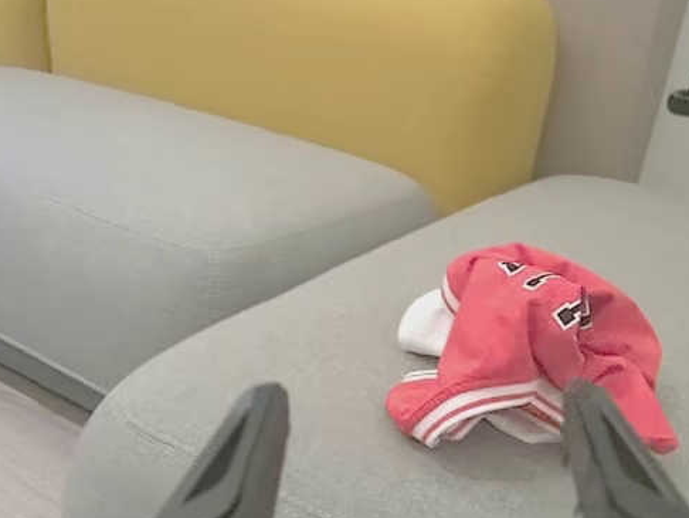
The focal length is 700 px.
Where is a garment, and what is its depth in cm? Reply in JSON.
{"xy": [550, 329], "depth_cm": 40.8}
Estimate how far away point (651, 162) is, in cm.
156.2
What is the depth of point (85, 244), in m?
0.835
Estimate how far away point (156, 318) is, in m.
0.795
